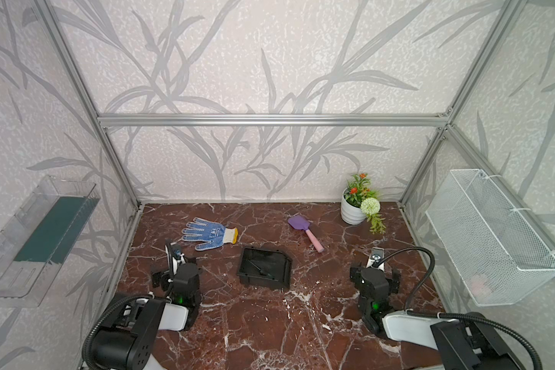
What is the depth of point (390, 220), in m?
1.182
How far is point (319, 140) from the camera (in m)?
1.057
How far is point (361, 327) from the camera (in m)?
0.888
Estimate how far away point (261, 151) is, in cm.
109.0
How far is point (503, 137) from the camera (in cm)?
78.5
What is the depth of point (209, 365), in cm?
81.9
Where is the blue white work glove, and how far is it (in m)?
(211, 235), 1.117 m
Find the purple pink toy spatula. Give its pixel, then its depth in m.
(297, 221), 1.169 m
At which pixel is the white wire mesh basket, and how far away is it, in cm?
(495, 252), 65.6 cm
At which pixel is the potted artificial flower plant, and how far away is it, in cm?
(361, 203), 103.8 cm
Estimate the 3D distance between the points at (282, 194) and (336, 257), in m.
0.375
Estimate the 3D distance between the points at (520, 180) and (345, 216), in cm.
52.0
